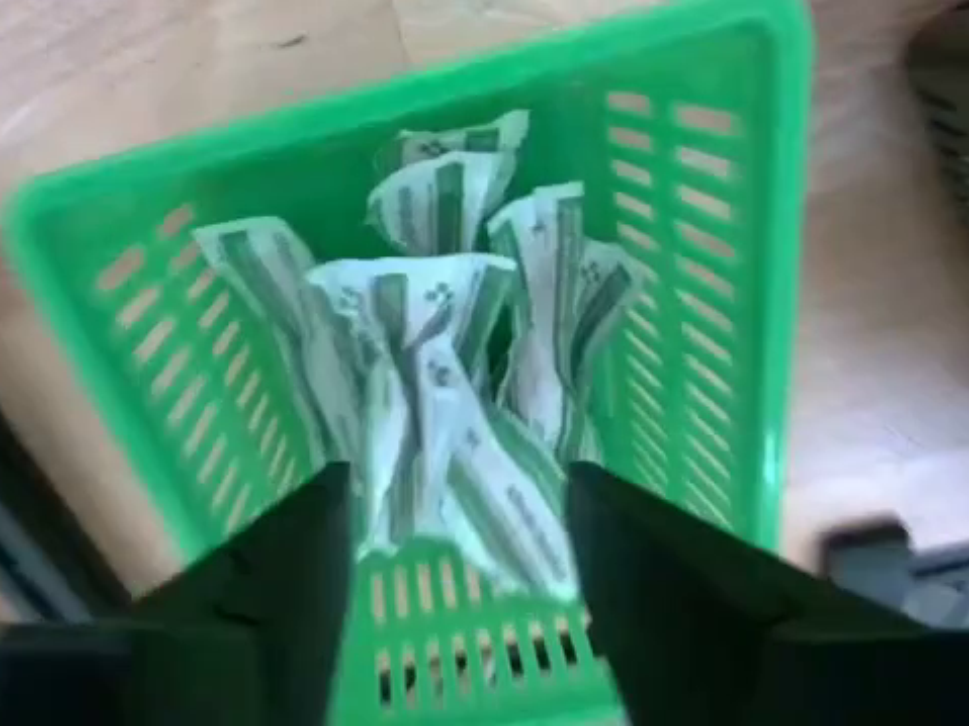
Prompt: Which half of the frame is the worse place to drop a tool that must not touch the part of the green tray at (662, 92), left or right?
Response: Right

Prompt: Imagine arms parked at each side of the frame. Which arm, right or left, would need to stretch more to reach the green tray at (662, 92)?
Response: Left

